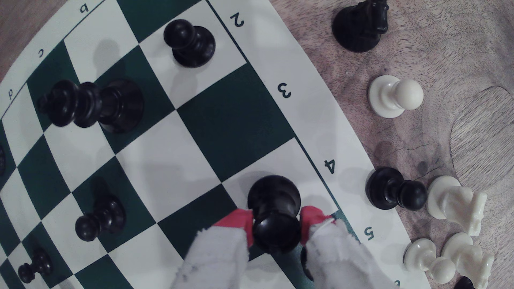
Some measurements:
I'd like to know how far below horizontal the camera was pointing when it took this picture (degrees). 85
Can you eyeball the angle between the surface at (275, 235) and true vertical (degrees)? 83
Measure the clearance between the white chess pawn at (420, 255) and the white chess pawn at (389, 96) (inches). 2.4
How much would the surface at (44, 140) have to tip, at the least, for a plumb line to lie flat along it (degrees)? 90
